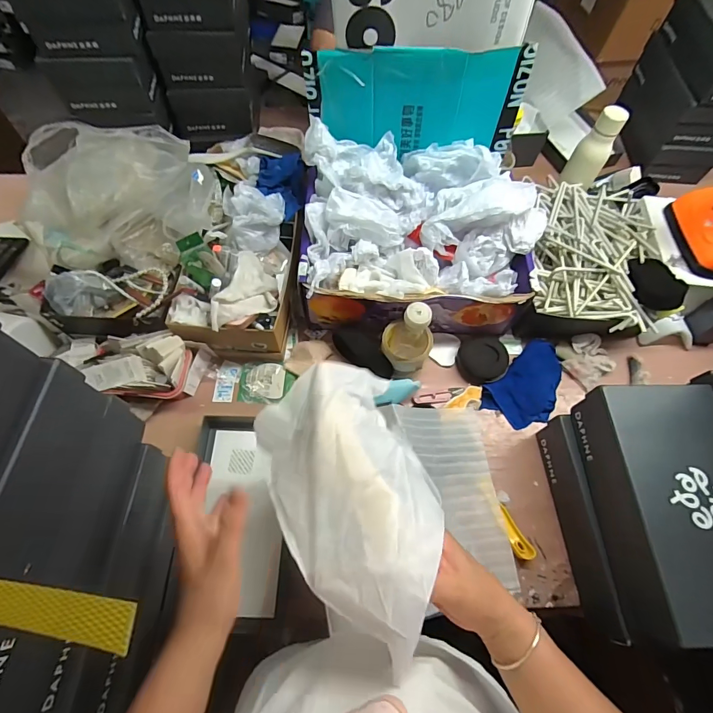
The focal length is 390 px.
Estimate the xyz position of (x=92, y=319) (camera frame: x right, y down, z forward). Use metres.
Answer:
(-0.469, -0.066, 0.697)

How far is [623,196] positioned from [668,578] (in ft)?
2.269

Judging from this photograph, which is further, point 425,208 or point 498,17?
point 425,208

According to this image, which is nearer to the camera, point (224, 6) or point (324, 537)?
point (324, 537)

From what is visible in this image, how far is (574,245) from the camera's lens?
0.731 meters

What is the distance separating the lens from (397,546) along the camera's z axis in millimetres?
333

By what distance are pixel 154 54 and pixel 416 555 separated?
94.5 cm

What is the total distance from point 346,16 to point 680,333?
79.5 centimetres

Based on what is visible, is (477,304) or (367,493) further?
(477,304)

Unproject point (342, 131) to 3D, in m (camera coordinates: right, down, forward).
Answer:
(-0.026, -0.405, 0.708)

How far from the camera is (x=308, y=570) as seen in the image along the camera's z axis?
1.101 ft

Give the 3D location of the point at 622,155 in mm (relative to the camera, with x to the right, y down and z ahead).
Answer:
(667, -502, 983)

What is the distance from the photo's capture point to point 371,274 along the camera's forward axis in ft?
2.268

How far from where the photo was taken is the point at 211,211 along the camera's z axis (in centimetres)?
74.9

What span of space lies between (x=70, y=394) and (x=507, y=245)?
2.096 ft

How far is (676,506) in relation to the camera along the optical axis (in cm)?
47.6

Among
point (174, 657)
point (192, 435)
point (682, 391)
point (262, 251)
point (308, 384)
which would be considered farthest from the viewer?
point (262, 251)

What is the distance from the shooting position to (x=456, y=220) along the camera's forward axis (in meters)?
0.653

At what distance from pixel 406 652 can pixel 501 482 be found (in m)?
0.435

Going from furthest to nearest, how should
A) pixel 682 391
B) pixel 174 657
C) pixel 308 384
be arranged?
pixel 682 391 → pixel 308 384 → pixel 174 657

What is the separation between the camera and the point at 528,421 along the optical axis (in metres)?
0.711

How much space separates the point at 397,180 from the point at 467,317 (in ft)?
0.876

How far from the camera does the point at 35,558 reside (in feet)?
1.076
